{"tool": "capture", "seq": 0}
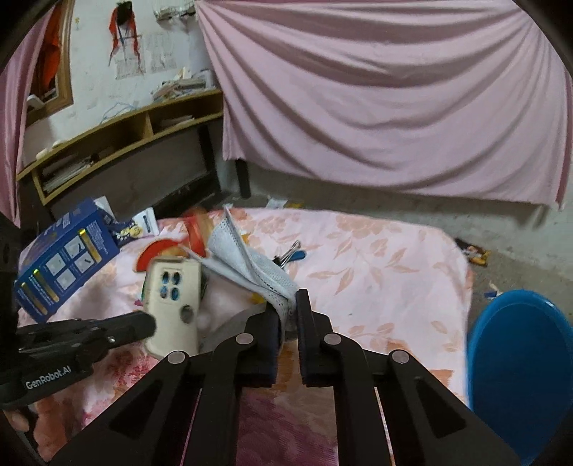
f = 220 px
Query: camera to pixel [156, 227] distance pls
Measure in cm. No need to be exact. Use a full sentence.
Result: The scene depth at pixel [156, 227] is 30 centimetres.
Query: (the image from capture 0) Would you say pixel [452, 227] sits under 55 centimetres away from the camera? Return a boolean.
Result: false
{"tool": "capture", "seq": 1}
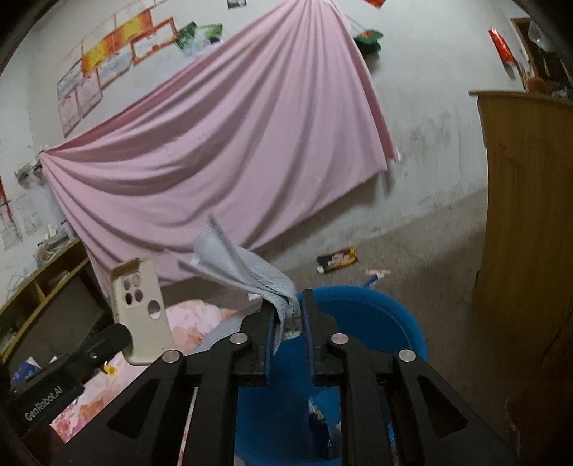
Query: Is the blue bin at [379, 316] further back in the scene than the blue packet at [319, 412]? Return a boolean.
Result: false
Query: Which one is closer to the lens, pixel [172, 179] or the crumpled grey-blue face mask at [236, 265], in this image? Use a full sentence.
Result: From the camera's viewpoint, the closer of pixel [172, 179] and the crumpled grey-blue face mask at [236, 265] is the crumpled grey-blue face mask at [236, 265].
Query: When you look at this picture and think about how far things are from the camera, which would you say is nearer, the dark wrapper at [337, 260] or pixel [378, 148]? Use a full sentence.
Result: Between pixel [378, 148] and the dark wrapper at [337, 260], the nearer to the camera turns out to be pixel [378, 148].
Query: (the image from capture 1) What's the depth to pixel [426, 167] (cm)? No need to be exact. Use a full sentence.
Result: The photo places pixel [426, 167] at a depth of 105 centimetres.
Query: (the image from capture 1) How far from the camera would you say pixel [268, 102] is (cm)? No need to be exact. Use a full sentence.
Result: The photo places pixel [268, 102] at a depth of 84 centimetres.
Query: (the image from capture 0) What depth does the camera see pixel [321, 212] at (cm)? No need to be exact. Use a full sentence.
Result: Looking through the camera, pixel [321, 212] is about 28 centimetres away.
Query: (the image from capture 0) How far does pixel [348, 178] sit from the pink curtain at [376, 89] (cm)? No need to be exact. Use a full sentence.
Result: The estimated distance from pixel [348, 178] to the pink curtain at [376, 89] is 42 centimetres.
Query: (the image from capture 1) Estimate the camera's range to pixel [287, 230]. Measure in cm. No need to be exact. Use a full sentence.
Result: Looking through the camera, pixel [287, 230] is about 105 centimetres away.
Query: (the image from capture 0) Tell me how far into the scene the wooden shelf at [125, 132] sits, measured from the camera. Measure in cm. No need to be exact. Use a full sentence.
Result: Relative to the camera, the wooden shelf at [125, 132] sits at a depth of 74 centimetres.
